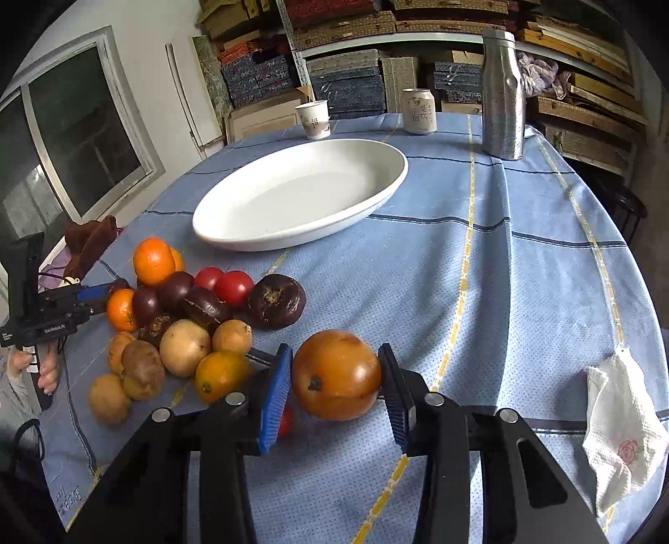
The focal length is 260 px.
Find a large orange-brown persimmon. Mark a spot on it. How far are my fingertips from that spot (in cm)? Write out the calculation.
Where the fingertips would meet: at (338, 356), depth ≈ 12.9 cm
Large orange-brown persimmon: at (337, 375), depth ≈ 9.9 cm
Ahead = object depth - fingertip depth = 9.9 - 12.9 = -3.0 cm
Right of the fingertips ≈ -0.1 cm
Down from the fingertips ≈ -0.1 cm
Straight-line distance = √(ahead² + right² + down²) = √((-3.0)² + (-0.1)² + (-0.1)²) = 3.0 cm
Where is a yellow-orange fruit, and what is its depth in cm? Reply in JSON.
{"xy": [222, 375], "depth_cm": 12.1}
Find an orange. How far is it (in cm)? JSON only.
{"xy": [154, 260], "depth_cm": 18.9}
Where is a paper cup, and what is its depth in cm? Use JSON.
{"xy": [314, 120], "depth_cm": 46.4}
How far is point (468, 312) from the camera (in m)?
0.149
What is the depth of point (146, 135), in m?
0.966
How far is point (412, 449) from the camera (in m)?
0.065
